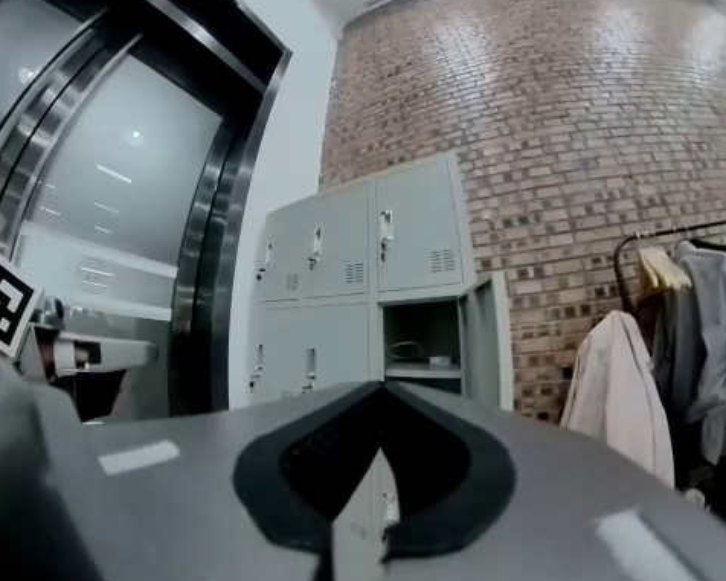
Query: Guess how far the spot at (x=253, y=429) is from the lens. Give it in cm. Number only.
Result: 6.4
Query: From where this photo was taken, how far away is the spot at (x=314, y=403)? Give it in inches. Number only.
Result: 3.4
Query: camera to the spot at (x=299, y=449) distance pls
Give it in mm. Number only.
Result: 62
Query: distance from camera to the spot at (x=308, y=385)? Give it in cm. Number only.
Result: 81.7
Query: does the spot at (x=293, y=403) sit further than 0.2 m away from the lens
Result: no
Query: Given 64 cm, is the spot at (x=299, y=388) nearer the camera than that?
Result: no
